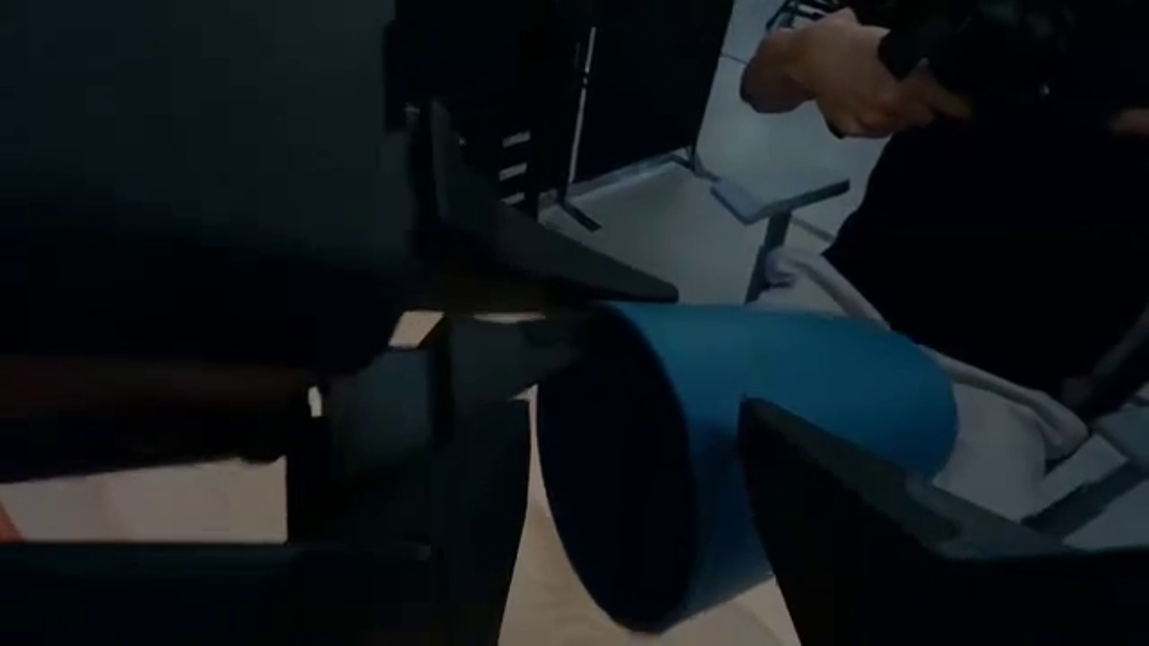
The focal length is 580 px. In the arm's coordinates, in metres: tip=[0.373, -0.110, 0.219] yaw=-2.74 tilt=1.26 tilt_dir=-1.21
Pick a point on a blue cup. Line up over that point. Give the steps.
Blue cup: at (640, 404)
Spot straight below the gripper: (592, 593)
Error right in the image: about 0.012 m
Error up in the image: about 0.045 m
Image right, in the arm's axes = (cos(yaw), sin(yaw)) = (cos(-2.74), sin(-2.74)) = (-0.920, -0.391)
Image up, in the arm's axes = (-sin(yaw), cos(yaw)) = (0.391, -0.920)
Move = error right * image right + error up * image up = 0.012 * (-0.920, -0.391) + 0.045 * (0.391, -0.920) = (0.007, -0.046) m
New position = tip + move = (0.373, -0.110) + (0.007, -0.046) = (0.380, -0.156) m
Length of the move = sqrt(0.007^2 + (-0.046)^2) = 0.047 m
Lined up before the move (within 0.02 m)? 0.047 >= 0.02, so no
